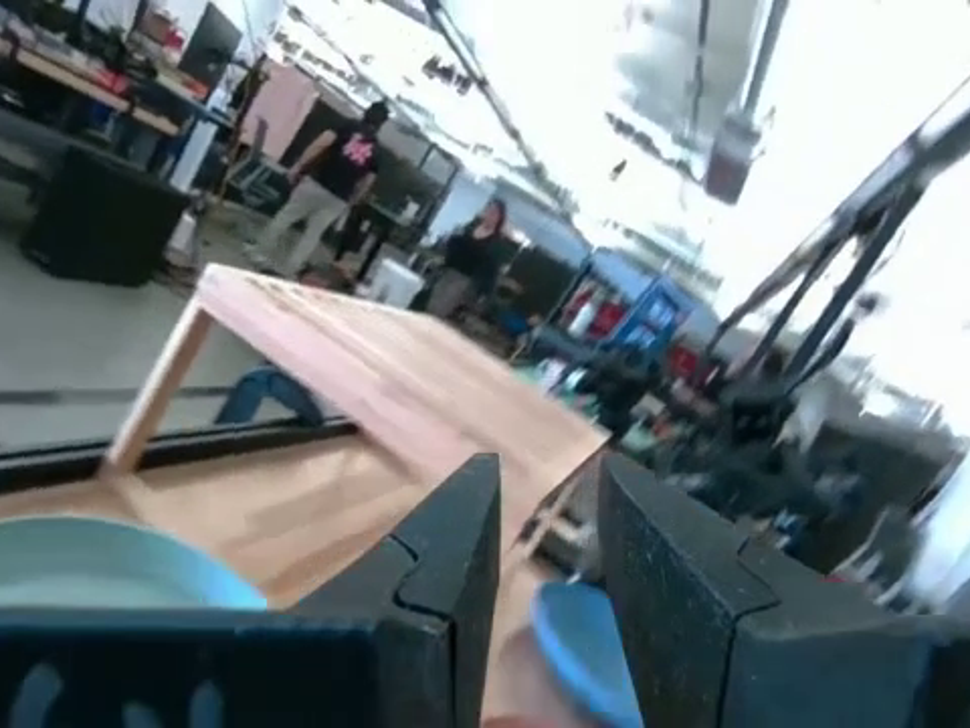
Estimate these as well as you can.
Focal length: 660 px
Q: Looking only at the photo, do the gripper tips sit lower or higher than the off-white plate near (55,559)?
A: higher
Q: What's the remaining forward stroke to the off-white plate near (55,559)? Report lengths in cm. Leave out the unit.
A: 19.4
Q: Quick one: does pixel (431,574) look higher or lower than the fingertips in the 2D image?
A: lower
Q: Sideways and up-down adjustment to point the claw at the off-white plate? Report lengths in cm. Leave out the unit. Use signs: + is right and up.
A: -24.7, -15.8
